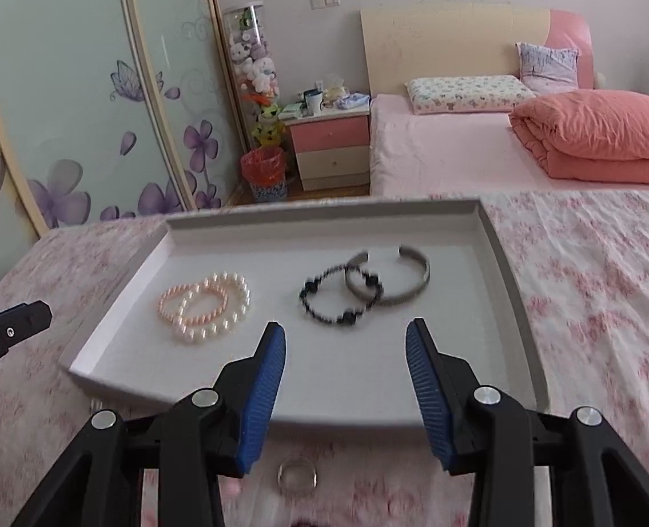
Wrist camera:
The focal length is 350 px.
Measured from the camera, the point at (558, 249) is 0.26 meters away.
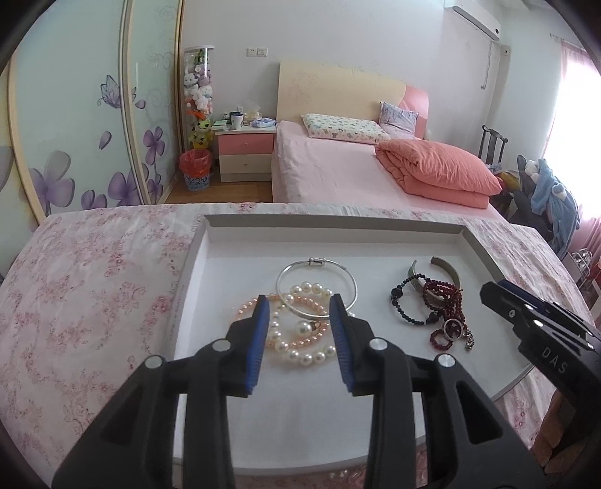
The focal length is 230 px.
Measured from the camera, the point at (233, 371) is 0.07 meters away.
